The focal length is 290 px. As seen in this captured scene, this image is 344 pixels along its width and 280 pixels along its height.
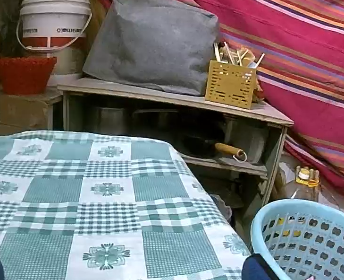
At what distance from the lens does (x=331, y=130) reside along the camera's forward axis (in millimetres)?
1250

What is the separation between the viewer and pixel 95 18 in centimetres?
117.2

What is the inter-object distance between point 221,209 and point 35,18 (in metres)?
1.04

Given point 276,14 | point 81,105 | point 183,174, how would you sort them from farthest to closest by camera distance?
1. point 276,14
2. point 81,105
3. point 183,174

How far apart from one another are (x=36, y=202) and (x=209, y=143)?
675 millimetres

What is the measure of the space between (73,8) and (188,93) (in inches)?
22.20

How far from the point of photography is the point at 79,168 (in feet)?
1.58

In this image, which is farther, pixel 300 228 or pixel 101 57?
pixel 101 57

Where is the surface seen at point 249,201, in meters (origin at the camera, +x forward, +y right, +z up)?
(1.094, 0.308, -0.232)

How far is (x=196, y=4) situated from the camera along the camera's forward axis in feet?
3.80

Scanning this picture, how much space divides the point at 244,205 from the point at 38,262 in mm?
987

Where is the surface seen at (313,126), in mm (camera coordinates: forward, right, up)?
(1251, 668, 74)

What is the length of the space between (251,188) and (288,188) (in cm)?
22.6

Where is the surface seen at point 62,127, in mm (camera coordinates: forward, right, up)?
(996, -390, 48)

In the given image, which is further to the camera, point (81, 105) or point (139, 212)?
point (81, 105)

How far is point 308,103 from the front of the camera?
121.6 cm

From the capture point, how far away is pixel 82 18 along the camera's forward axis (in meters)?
1.07

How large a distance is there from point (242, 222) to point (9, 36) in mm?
1262

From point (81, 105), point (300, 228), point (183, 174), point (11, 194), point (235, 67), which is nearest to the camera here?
point (11, 194)

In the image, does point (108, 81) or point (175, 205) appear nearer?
point (175, 205)

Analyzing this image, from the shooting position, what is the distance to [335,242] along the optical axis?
412mm

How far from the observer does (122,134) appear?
3.511 ft

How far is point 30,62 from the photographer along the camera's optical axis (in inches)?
33.60
